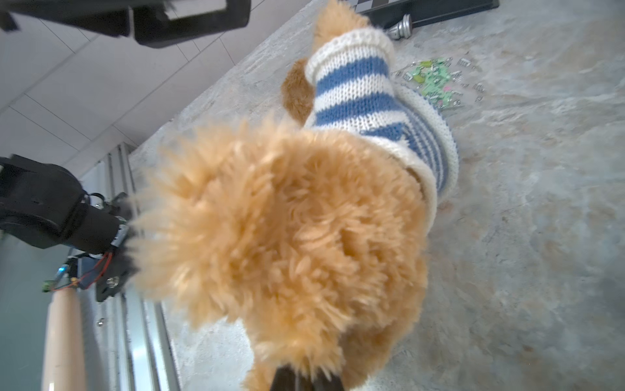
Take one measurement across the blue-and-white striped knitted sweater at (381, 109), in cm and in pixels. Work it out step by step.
Physical size ≈ 11.5 cm
Edge pixels: (313, 54), (458, 170)
Size in pixels = √((458 − 313)² + (170 − 54)²) = 186 px
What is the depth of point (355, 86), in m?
0.12
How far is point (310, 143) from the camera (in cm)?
6.7
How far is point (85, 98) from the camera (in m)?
0.49
